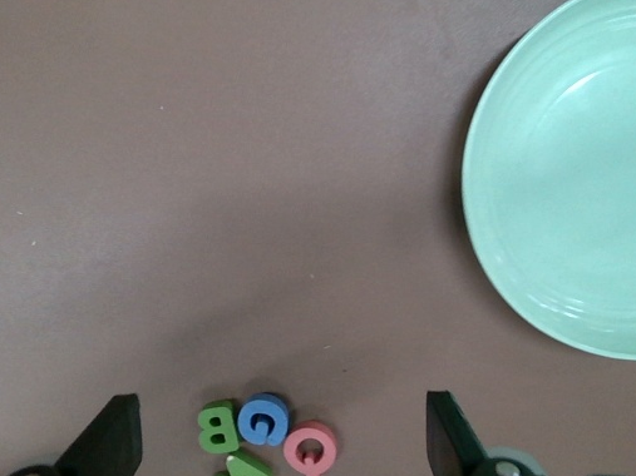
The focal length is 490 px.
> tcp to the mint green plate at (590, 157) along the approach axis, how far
Approximately 11.2 cm.
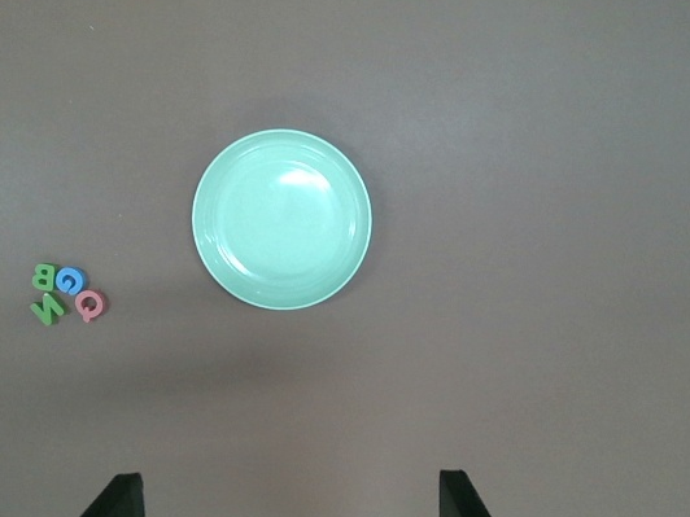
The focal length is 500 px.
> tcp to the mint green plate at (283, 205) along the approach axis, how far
Approximately 42.6 cm.
